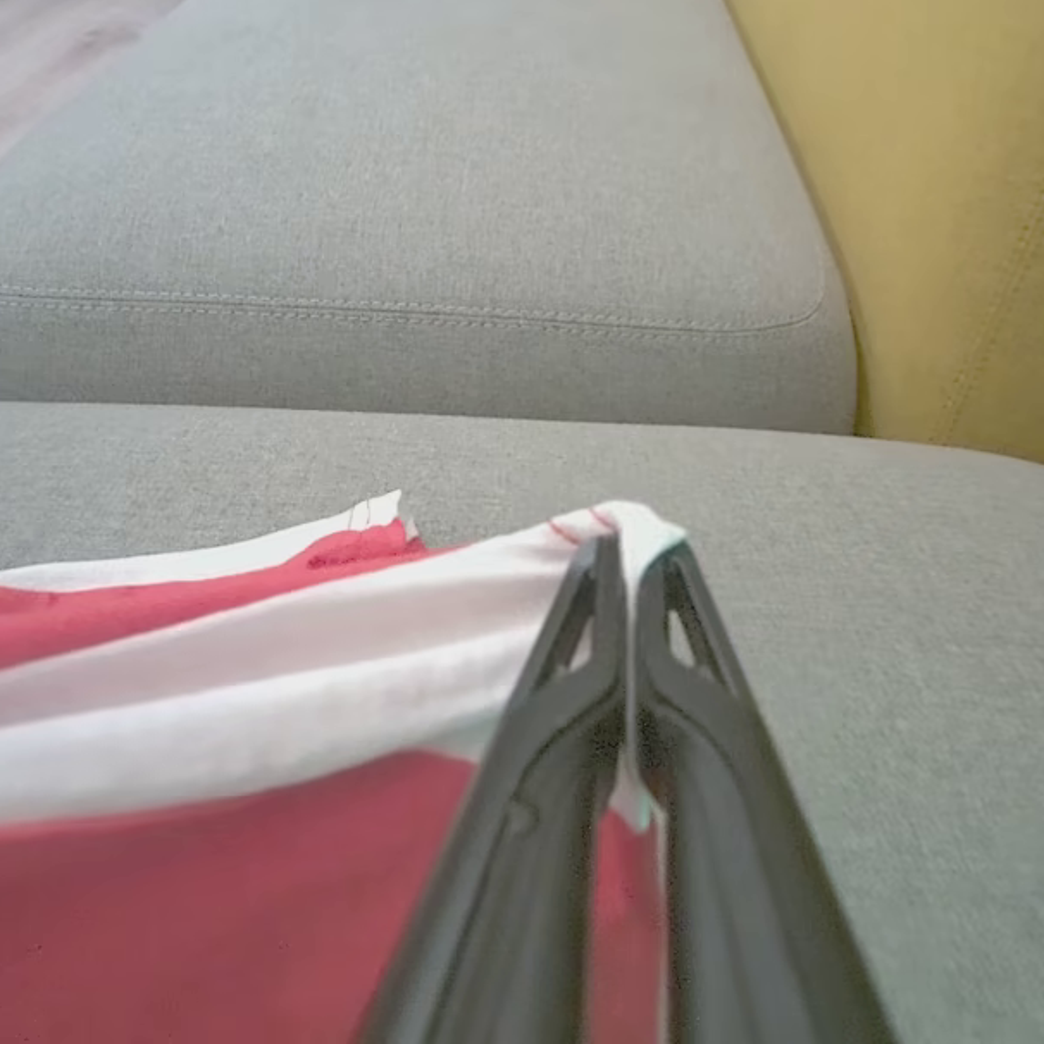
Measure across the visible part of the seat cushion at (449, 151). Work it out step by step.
True size ≈ 50.5 cm
Opposite edges: (28, 135), (792, 165)
Size in pixels = √((792 - 28)² + (165 - 135)²) = 765 px
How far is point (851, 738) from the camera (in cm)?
23.9
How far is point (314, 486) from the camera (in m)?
0.296
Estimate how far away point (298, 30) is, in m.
0.657
